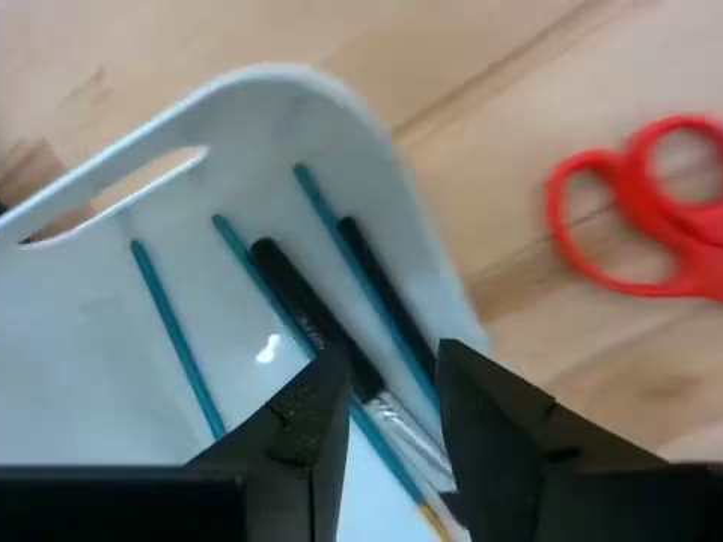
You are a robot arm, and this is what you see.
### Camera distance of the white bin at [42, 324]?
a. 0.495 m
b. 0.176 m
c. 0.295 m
b.

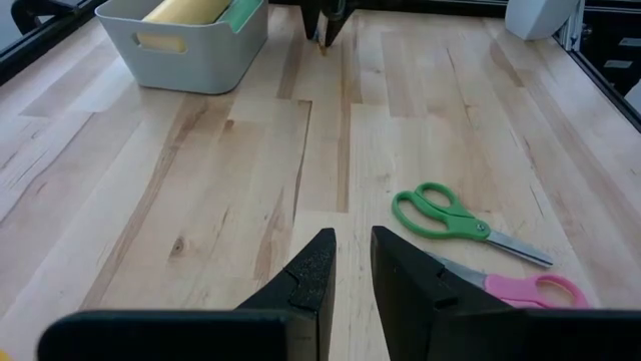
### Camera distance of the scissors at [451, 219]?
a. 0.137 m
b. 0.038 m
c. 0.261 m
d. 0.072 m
c.

